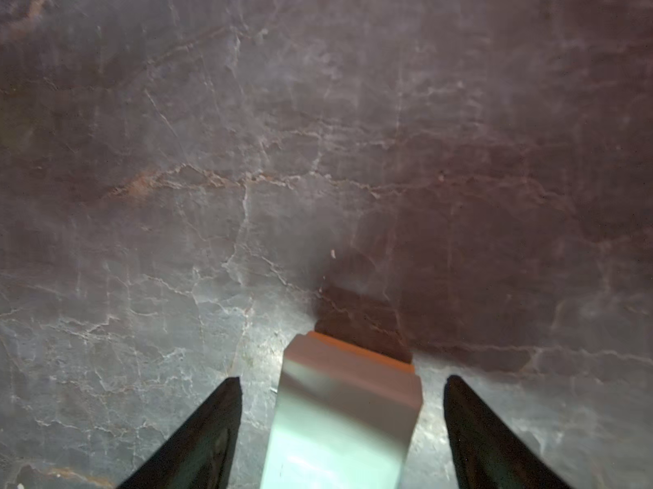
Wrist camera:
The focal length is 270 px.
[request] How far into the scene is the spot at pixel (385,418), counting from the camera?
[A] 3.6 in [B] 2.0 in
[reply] A
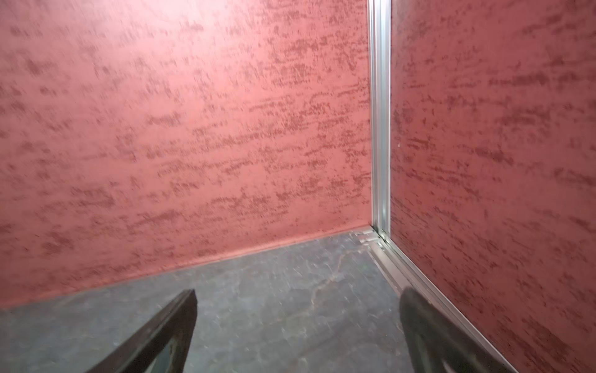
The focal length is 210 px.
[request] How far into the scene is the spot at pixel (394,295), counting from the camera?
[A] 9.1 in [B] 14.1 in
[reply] B
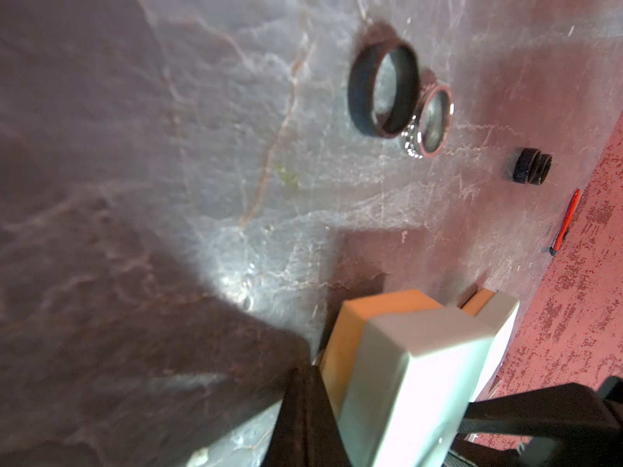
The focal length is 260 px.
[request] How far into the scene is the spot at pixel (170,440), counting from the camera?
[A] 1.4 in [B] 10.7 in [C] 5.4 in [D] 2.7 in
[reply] D
